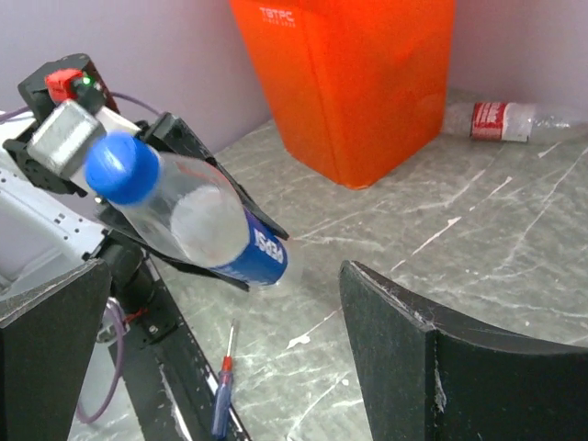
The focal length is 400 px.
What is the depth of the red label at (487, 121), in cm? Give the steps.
Physical size ≈ 6.3 cm
Opposite edges: (486, 140), (490, 102)
Size in the image = √((490 - 486)² + (140 - 102)²) = 38 px
Distance from the camera = focal length · physical size / size in the image = 400 · 6.3 / 38 = 66.3 cm
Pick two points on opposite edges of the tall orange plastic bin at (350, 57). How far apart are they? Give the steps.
Physical size ≈ 30.8 cm
Opposite edges: (265, 94), (445, 94)
Size in the image = 445 - 265 = 180 px
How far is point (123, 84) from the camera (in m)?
0.777
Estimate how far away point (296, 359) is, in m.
0.532
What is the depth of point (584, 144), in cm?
61.5
